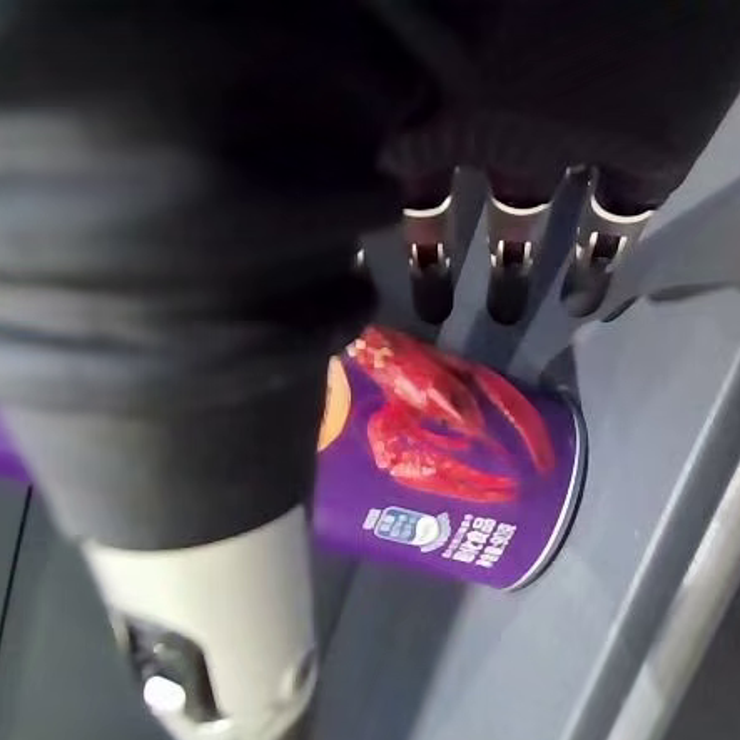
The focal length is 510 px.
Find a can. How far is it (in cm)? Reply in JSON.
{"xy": [453, 466], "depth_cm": 16.0}
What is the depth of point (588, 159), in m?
0.078
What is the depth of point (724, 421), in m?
0.128
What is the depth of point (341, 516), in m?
0.156
